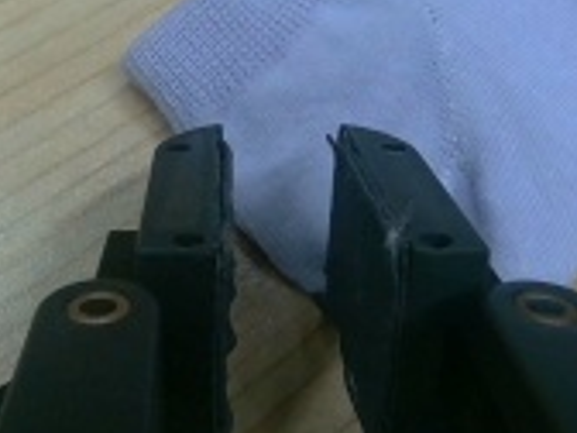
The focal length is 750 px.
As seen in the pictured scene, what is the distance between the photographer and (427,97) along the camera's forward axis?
0.371 feet

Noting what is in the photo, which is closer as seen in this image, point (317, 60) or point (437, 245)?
point (437, 245)

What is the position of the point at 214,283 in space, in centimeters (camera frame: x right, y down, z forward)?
(-0.7, 0.7, 7.4)

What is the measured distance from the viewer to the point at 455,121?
11.9cm

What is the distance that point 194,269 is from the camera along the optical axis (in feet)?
0.240

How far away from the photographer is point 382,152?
0.090m

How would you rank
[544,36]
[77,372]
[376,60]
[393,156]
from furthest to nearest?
[544,36]
[376,60]
[393,156]
[77,372]

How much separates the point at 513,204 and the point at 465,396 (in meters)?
0.050

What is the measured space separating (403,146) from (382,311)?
2.3 cm

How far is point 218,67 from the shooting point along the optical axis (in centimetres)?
10.4

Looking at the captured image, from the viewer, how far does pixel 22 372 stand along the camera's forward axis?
61 millimetres

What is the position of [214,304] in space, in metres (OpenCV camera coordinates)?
(-0.007, 0.009, 0.074)

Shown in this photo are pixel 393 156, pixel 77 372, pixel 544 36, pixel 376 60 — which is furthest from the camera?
pixel 544 36

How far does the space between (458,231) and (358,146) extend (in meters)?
0.019

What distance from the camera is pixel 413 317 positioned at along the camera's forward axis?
0.076 m

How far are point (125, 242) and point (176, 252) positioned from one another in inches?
0.65

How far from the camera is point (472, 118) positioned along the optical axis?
0.124 m

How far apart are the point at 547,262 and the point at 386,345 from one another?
0.050 m

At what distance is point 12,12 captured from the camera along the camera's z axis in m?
0.123

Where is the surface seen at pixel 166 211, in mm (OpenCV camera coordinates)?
(-13, -1, 78)

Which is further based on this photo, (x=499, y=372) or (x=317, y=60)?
(x=317, y=60)

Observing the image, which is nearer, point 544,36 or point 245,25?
point 245,25

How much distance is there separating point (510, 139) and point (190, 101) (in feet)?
0.176
